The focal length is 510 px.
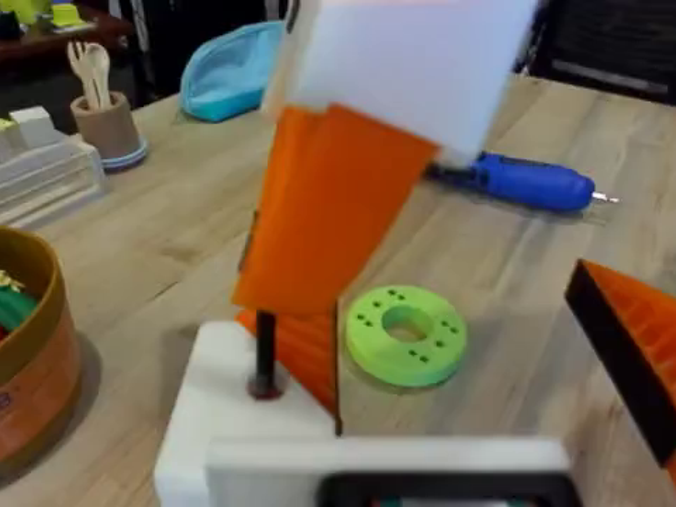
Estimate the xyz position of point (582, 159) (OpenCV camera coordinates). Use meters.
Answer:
(0.302, -0.116, 0.640)

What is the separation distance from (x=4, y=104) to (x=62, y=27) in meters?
1.413

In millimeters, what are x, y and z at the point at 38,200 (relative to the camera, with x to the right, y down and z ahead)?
(-289, -51, 491)

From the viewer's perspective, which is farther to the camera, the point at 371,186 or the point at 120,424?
the point at 120,424

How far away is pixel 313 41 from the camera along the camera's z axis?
0.075 meters

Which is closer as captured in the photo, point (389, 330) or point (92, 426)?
point (92, 426)

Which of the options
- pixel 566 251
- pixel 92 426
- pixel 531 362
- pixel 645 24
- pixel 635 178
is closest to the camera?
pixel 92 426

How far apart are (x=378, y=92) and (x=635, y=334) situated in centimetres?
9.8

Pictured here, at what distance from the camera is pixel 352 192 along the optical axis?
84mm

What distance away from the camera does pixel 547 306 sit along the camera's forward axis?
425mm

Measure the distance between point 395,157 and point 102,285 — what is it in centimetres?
40.2

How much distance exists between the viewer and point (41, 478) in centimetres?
29.2

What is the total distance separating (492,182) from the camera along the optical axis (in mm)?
538

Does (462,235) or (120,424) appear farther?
(462,235)

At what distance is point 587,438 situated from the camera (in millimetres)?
327

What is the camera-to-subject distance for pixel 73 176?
51.3cm

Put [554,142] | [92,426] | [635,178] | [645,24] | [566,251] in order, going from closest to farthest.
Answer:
[92,426]
[566,251]
[635,178]
[554,142]
[645,24]

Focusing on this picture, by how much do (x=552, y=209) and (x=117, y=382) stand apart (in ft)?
1.431

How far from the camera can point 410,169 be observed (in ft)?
0.272

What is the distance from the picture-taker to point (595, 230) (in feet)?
1.699

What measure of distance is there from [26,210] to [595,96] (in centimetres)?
80.9

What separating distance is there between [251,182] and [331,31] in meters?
0.505

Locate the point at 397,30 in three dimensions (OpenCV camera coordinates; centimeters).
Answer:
(0.9, -3.2, 7.4)
